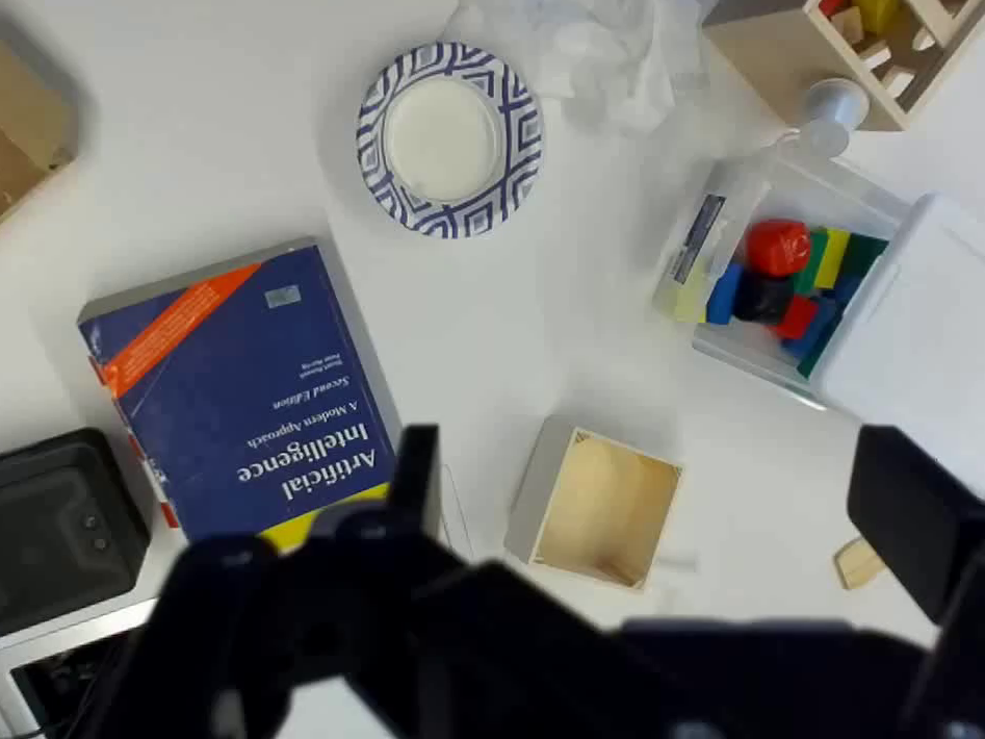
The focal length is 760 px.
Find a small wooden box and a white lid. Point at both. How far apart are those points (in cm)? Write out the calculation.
Small wooden box: pixel (604, 505), depth ≈ 79.6 cm
White lid: pixel (962, 343), depth ≈ 71.5 cm
Difference across the image ≈ 36.4 cm
Depth difference = 79.6 - 71.5 = 8.1 cm
Straight-line distance = √(difference across the image² + depth difference²) = √(36.4² + 8.1²) = 37.3 cm
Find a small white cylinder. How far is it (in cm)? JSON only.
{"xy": [835, 103], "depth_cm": 58.1}
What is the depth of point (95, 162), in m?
0.58
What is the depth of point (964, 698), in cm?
7.4
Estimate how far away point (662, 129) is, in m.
0.70
